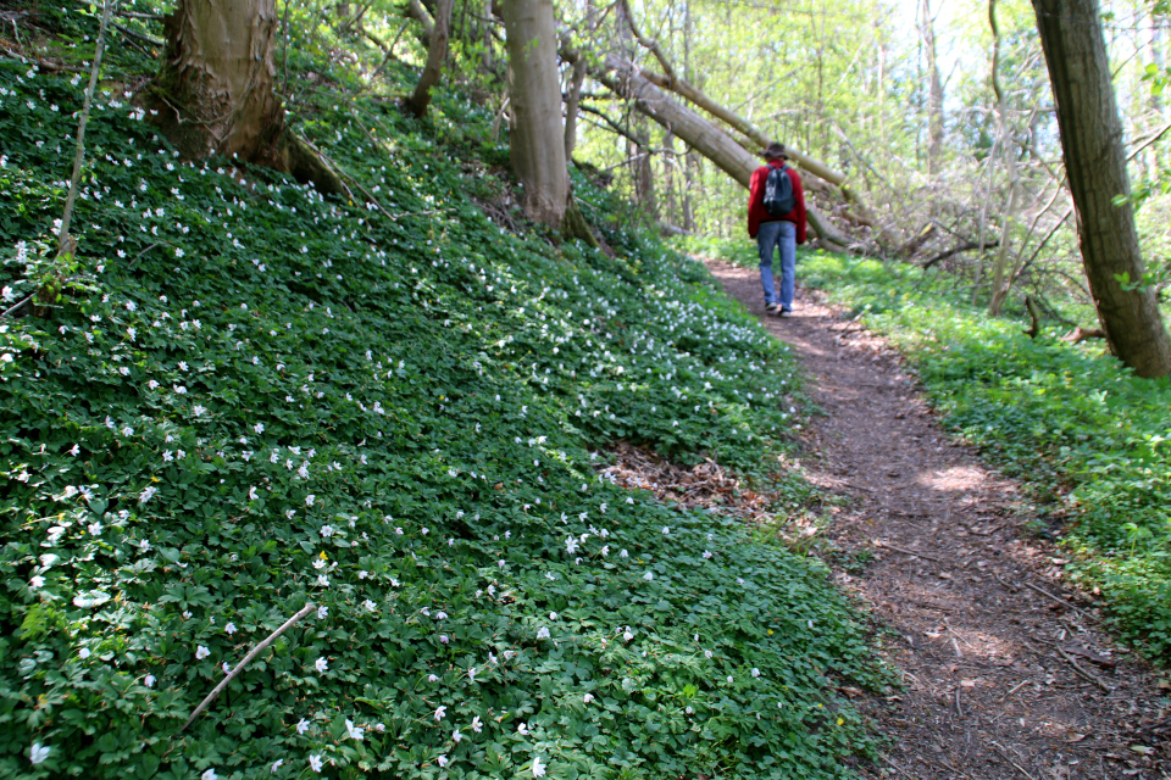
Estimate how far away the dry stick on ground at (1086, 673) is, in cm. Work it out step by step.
Opposite edges: (1053, 644), (1111, 691)
True size: about 39.7 cm
Size in the image = sqrt((1111 - 1053)^2 + (691 - 644)^2) = 75 px
Focal length: about 630 px
Depth = focal length * true size / size in the image = 630 * 39.7 / 75 = 333.5 cm
